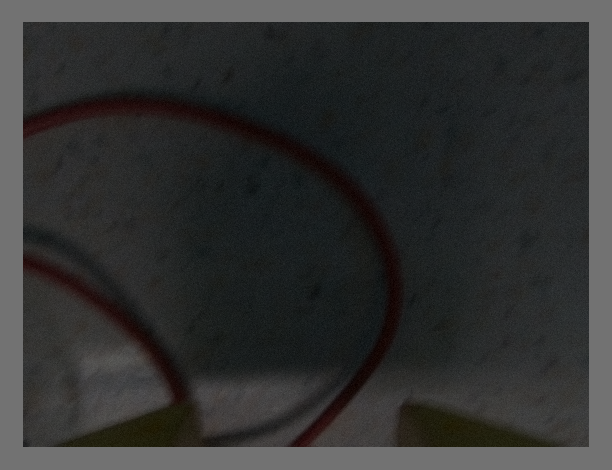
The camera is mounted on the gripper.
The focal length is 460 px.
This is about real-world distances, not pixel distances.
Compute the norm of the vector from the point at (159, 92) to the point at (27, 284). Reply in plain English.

About 5.3 cm, straight-line.

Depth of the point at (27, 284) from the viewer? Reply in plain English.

About 10.3 cm from the camera.

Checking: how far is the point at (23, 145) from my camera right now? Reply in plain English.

Somewhere near 9.6 cm.

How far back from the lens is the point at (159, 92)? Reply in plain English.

Maybe 9.4 cm.

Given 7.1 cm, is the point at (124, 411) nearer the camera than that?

No.

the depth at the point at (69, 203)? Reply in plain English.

I'd estimate 9.9 cm.

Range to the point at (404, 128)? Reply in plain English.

About 9.6 cm from the camera.

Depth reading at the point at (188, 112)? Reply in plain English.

The point at (188, 112) sits about 9.3 cm away.

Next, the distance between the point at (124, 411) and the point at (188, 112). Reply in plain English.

Roughly 7.3 cm.

